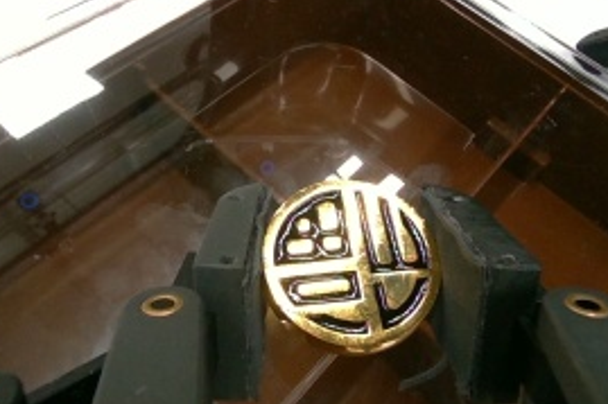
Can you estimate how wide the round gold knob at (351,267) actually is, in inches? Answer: Around 1.3 in across.
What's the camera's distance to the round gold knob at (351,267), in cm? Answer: 8.8 cm, roughly.
